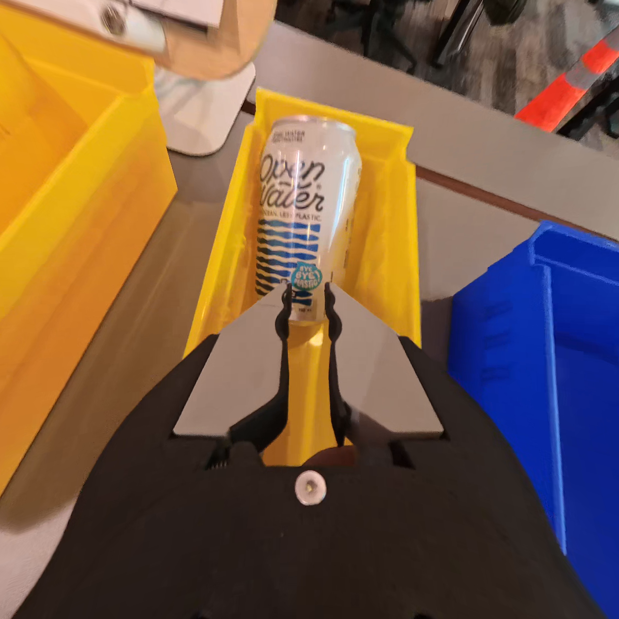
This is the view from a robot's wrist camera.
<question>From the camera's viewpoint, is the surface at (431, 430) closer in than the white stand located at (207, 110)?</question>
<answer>Yes.</answer>
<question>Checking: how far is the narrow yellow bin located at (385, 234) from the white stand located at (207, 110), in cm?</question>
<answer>About 25.2 cm.</answer>
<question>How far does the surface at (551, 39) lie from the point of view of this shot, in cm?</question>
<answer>About 206.5 cm.</answer>
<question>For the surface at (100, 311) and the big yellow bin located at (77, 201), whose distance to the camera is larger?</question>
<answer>The surface at (100, 311).</answer>
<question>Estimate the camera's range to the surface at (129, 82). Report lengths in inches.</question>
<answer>About 6.6 in.</answer>
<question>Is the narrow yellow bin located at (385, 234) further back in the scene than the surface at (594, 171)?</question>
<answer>No.</answer>
